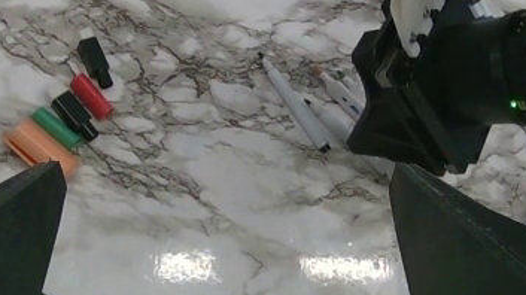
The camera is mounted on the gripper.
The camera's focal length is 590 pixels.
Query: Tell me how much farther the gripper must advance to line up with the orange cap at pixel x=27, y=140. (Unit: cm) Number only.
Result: 11.5
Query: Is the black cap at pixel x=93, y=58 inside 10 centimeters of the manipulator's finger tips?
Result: No.
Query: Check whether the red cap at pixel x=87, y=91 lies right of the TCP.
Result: No.
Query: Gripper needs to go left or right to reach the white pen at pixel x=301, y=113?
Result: right
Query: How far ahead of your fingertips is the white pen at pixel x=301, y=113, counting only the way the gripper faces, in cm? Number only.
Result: 19.0
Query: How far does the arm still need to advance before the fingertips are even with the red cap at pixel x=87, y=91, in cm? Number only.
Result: 15.8
